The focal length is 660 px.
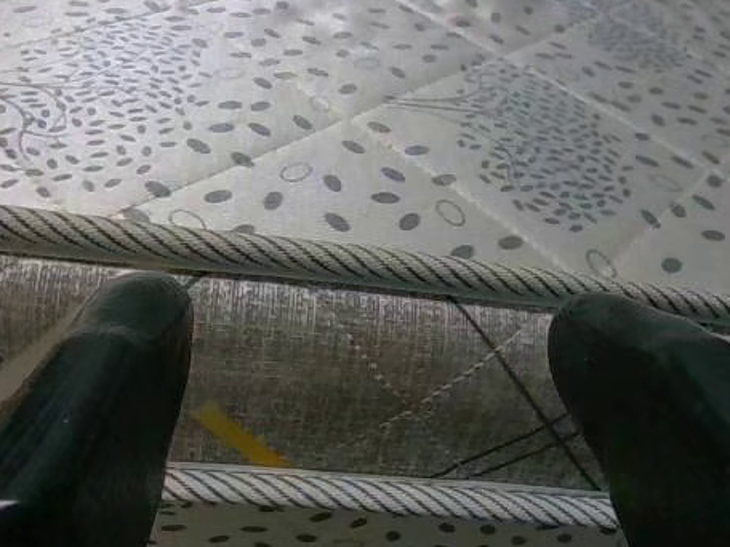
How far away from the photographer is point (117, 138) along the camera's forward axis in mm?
201

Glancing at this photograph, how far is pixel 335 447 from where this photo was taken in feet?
0.642

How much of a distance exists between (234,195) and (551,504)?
14.0cm

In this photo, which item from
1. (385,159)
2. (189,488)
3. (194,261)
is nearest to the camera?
(194,261)

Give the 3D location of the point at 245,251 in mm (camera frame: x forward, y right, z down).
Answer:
(172, -32, -6)

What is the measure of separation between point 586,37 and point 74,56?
0.242 m

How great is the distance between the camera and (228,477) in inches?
7.68

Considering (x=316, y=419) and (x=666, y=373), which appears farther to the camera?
(x=316, y=419)

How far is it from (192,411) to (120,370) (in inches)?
4.69

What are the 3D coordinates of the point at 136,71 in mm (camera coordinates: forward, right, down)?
(231, -83, -73)

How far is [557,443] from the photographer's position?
0.663ft

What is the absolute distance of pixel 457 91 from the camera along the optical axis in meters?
0.265

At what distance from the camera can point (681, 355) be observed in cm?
7.6

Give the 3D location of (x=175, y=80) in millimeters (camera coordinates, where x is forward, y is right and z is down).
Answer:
(231, -69, -70)

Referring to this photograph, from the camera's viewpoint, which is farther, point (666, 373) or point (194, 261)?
point (194, 261)

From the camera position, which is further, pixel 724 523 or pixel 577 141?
pixel 577 141

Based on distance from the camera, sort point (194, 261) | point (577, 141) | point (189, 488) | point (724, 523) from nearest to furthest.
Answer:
point (724, 523) < point (194, 261) < point (189, 488) < point (577, 141)

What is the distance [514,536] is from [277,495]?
0.092 m

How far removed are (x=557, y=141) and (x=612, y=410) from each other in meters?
0.186

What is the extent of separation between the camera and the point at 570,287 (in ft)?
0.634

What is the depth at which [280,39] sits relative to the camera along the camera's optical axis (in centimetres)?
26.9

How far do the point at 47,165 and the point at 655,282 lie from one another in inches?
7.43

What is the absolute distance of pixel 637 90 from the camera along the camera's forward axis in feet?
0.987
